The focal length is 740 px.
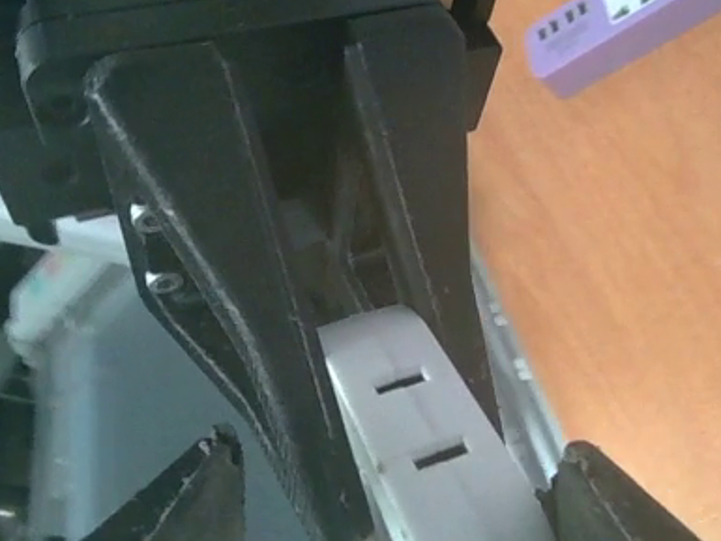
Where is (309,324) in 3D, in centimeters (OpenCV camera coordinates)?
(-0.7, 0.8, 10.5)

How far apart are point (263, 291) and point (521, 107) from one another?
0.45 m

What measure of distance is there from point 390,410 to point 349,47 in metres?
0.06

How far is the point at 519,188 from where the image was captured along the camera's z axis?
49.9cm

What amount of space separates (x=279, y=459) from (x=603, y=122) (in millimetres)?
409

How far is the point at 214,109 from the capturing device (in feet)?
0.36

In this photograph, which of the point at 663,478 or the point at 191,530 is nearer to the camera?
the point at 191,530

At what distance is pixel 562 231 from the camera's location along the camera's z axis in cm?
46.2

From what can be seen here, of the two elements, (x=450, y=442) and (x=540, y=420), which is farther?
(x=540, y=420)

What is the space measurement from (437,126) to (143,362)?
0.67 meters

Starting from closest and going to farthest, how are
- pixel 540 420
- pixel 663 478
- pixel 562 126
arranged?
pixel 663 478 < pixel 540 420 < pixel 562 126

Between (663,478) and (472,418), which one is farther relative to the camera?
(663,478)

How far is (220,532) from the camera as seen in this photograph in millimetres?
91

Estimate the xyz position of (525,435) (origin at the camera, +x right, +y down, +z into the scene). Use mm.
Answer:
(97, 97, 438)

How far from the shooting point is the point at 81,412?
0.79 meters

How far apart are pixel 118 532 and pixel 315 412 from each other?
0.04m

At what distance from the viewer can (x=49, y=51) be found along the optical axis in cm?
11.2

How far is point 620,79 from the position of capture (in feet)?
1.52

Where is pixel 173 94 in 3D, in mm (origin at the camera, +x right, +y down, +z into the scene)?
(-28, -27, 111)

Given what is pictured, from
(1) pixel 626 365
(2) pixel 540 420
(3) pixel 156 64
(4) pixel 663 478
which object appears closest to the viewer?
(3) pixel 156 64

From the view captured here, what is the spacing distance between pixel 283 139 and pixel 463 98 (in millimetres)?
37

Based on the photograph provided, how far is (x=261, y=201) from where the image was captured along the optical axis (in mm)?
109

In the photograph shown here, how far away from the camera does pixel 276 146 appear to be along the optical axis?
0.463 feet
